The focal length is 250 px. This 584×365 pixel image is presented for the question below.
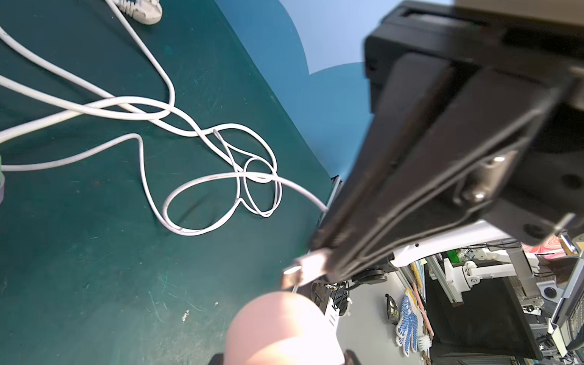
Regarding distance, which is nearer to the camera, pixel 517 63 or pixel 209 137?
pixel 517 63

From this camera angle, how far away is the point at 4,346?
0.534 feet

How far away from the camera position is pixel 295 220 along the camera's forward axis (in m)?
0.49

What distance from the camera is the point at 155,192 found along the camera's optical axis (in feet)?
0.97

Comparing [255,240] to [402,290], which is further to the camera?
[402,290]

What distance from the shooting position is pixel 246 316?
0.08m

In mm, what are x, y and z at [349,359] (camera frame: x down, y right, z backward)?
(56, 20, -82)

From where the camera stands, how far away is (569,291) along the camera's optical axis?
1.569 ft

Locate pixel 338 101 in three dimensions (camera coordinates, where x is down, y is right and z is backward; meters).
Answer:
(-0.170, 0.105, -0.617)

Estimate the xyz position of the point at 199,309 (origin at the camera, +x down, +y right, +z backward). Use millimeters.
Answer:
(139, -109, -280)

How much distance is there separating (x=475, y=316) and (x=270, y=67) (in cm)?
145.1

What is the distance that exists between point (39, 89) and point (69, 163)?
73 millimetres

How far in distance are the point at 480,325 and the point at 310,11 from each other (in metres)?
1.51

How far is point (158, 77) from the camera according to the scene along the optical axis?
368mm

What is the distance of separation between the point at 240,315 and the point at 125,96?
1.013 feet

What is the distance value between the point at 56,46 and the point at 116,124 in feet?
0.30

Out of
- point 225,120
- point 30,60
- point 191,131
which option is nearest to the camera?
point 30,60

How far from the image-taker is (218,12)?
56.1 cm

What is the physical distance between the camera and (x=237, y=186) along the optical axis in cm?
40.3

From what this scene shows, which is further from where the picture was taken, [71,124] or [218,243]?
[218,243]

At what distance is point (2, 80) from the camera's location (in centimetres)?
21.9

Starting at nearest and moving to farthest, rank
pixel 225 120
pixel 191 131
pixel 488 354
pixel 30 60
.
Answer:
pixel 30 60 → pixel 191 131 → pixel 225 120 → pixel 488 354

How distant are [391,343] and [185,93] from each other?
675 mm
